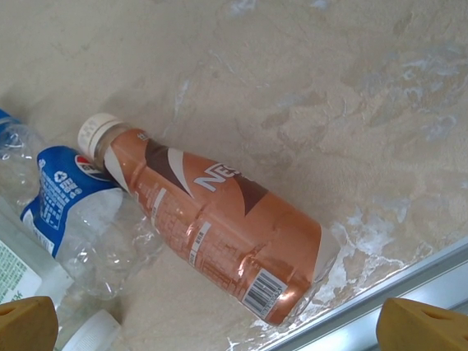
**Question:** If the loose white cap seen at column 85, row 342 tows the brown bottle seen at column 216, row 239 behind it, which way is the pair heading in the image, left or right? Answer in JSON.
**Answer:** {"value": "left"}

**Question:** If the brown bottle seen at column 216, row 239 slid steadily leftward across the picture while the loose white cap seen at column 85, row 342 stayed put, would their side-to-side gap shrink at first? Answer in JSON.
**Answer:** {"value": "yes"}

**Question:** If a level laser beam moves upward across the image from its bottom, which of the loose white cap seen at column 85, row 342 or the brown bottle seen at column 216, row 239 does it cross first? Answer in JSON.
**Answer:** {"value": "the loose white cap"}

